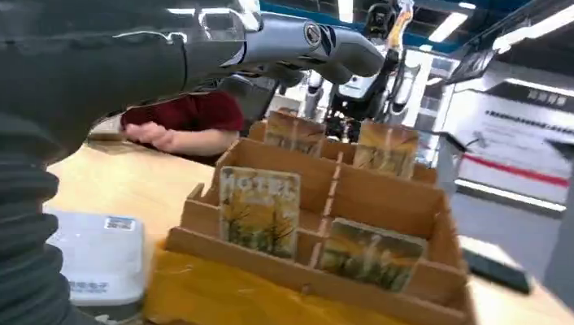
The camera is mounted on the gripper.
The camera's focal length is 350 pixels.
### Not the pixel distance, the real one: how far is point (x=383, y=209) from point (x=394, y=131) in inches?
2.9

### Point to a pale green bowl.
Pale green bowl not visible.

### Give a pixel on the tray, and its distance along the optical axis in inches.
(x=368, y=205), 12.5 in

